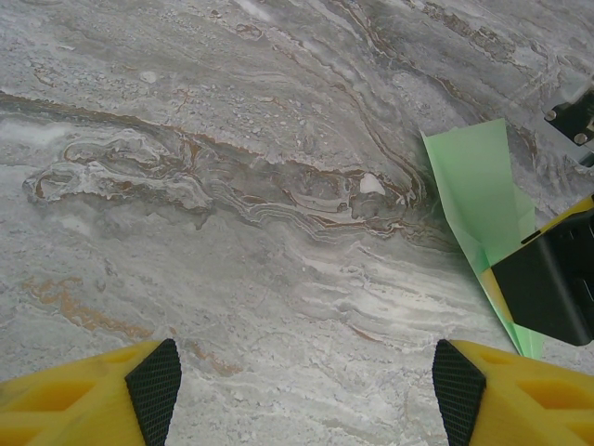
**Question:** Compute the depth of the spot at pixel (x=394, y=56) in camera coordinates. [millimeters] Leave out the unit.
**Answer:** 343

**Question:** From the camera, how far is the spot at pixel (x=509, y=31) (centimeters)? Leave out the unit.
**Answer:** 42.0

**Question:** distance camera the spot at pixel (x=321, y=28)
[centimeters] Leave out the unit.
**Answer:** 32.5

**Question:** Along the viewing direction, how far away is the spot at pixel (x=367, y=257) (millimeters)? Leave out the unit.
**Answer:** 262

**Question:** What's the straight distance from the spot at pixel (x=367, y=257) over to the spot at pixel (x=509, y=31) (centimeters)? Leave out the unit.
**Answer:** 35.4

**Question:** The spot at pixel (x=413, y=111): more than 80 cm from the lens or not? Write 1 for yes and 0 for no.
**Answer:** 0

